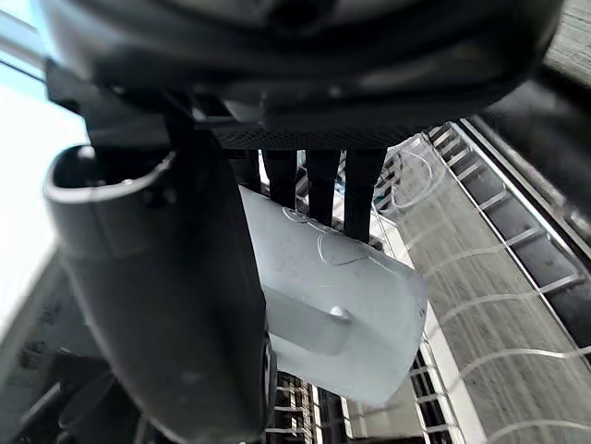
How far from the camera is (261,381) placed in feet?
0.239

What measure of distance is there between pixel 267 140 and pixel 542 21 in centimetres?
6.1

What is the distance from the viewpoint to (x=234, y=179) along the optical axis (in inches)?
2.47

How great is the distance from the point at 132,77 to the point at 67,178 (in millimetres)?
20

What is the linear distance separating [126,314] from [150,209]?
2.0 centimetres

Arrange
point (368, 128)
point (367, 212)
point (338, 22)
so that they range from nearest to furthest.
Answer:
point (338, 22) → point (368, 128) → point (367, 212)

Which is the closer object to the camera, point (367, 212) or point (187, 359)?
point (187, 359)

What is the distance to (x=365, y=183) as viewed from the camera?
0.131 m

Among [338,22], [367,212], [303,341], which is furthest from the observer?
[367,212]

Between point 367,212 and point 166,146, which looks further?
point 367,212

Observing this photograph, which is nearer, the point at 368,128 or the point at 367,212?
the point at 368,128

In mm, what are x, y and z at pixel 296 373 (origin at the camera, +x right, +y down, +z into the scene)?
(0, 51, 96)

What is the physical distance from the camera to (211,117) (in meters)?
0.057

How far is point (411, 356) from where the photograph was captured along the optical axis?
9.8cm

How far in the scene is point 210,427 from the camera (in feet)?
0.206

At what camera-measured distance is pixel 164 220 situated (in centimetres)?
4.9

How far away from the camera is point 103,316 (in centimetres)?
5.1

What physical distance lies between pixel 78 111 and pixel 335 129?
0.172 ft

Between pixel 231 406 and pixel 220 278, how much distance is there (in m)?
0.031

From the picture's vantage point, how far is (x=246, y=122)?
60 mm

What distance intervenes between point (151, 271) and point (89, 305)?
14 millimetres

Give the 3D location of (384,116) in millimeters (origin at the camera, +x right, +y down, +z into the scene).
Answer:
(19, -24, 62)

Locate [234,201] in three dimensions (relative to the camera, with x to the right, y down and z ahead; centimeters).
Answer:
(-1.4, -0.5, 6.2)
